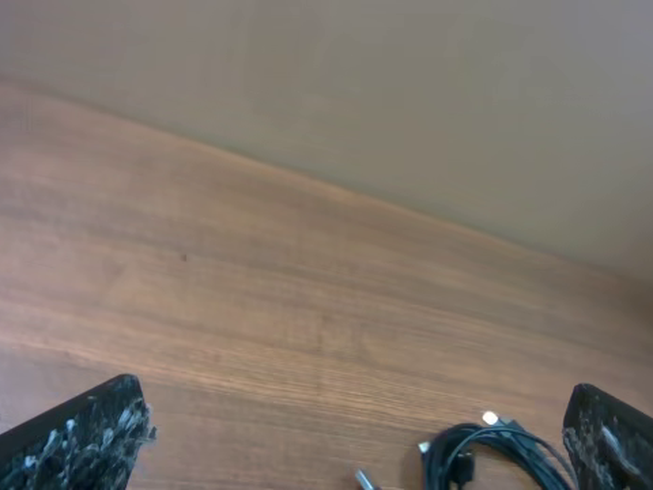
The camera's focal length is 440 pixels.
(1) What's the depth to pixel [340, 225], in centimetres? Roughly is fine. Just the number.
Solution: 54
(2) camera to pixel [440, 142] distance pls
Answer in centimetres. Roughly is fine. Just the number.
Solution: 61
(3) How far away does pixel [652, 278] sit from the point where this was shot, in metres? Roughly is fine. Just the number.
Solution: 0.74
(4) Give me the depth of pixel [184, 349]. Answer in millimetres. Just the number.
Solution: 311
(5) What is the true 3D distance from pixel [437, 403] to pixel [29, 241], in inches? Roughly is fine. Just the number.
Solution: 13
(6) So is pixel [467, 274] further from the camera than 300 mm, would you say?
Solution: yes
